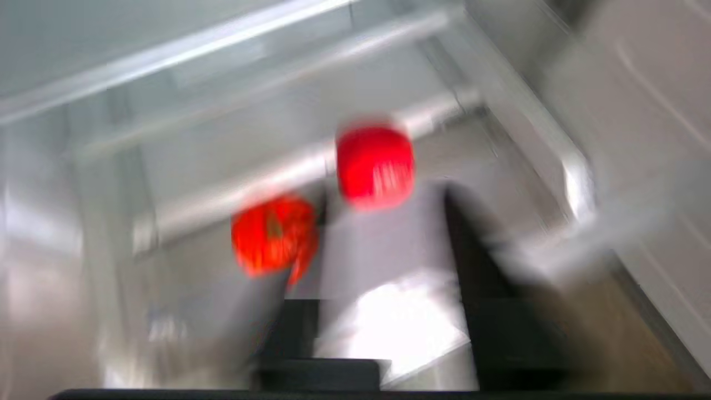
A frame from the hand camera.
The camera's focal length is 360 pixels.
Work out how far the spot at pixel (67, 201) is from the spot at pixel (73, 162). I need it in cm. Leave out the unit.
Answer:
5.2
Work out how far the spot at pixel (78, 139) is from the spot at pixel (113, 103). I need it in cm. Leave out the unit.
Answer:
5.6
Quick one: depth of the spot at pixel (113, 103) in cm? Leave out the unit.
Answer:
41.7
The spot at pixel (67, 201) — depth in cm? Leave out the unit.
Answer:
35.4
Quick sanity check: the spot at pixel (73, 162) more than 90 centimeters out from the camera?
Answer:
no
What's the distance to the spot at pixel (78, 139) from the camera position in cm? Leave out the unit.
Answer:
39.5
